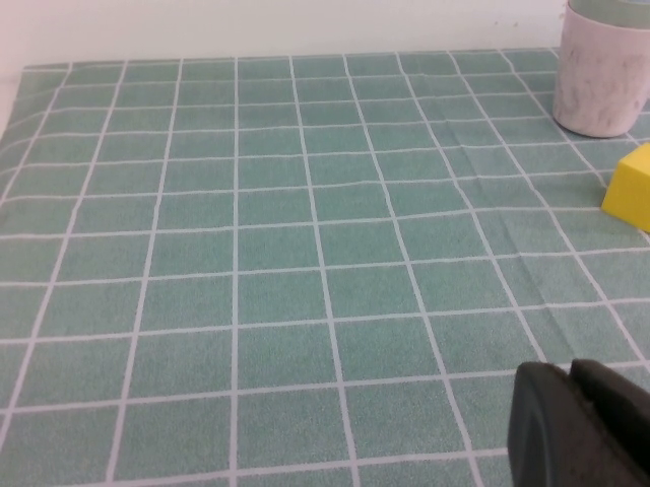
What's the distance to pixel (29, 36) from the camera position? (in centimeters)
56.6 centimeters

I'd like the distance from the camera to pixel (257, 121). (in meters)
0.495 meters

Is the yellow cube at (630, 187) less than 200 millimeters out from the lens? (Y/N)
N

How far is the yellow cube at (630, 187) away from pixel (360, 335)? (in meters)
0.199 meters

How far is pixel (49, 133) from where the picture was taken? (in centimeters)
47.2 centimeters

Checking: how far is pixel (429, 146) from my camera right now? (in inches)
18.4 inches

